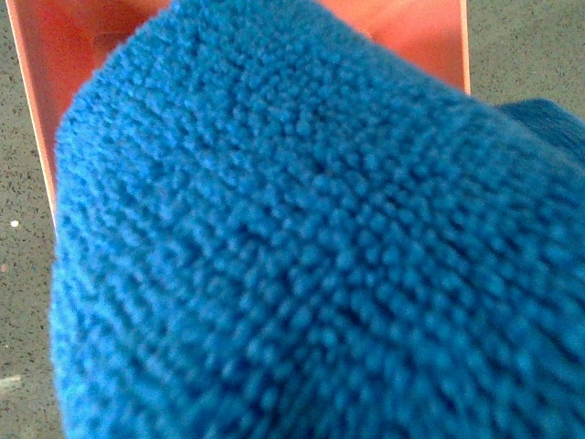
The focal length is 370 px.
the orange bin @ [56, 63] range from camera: 0.19 m.
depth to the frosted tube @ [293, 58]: Not visible.
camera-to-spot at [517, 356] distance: 0.06 m.
